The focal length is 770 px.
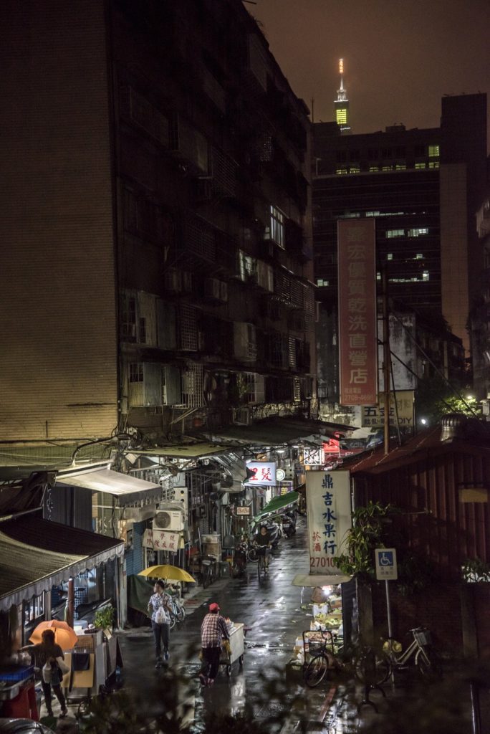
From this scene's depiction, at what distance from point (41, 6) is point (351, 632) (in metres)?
19.6

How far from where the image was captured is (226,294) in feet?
105

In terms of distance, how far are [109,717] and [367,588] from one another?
13.8 metres

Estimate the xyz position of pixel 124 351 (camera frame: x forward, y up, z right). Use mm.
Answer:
(23391, 466, -3654)

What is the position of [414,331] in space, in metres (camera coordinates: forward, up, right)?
(73.00, 3.35, 16.01)

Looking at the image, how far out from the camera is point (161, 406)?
85.1ft

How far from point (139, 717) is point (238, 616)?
787 inches

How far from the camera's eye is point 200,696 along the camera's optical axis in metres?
16.8

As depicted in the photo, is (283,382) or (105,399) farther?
(283,382)

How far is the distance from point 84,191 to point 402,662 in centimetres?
1558

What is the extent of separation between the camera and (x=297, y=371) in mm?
45875

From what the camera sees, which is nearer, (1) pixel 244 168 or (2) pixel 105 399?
(2) pixel 105 399

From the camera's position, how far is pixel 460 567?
17906 mm

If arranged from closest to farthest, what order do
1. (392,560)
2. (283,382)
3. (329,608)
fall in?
(392,560) → (329,608) → (283,382)

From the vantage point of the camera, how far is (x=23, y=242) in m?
23.5

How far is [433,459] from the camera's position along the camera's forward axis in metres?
18.4

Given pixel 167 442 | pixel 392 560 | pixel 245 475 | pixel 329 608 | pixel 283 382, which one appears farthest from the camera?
pixel 283 382

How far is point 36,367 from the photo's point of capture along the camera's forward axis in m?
23.5

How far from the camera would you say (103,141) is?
22844mm

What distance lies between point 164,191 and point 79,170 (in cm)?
451

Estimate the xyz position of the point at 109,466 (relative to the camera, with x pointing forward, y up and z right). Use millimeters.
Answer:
(21078, -2726, -3703)

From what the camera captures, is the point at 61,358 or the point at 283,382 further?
the point at 283,382

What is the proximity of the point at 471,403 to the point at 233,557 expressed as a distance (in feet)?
128
